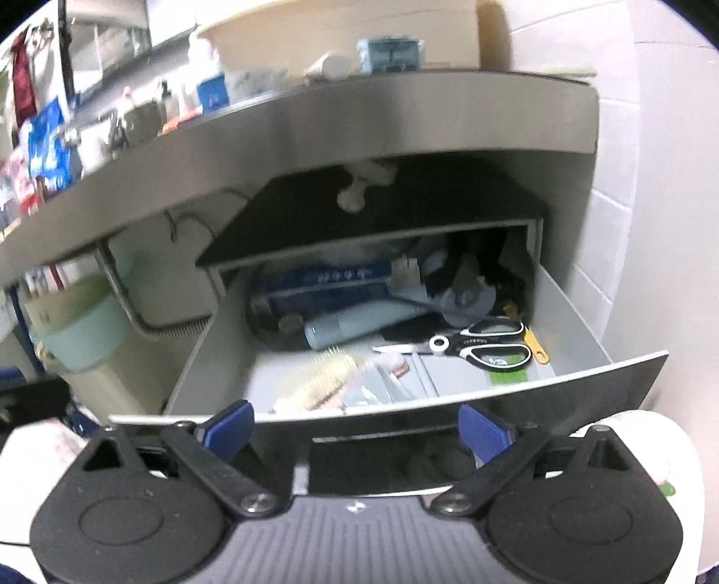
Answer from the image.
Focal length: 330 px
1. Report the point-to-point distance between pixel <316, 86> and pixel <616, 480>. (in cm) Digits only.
30.8
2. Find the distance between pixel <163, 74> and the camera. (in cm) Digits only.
55.2
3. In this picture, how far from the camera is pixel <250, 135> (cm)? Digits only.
25.2
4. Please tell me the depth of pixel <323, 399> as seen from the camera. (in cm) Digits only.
38.7
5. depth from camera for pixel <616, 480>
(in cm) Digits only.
5.2
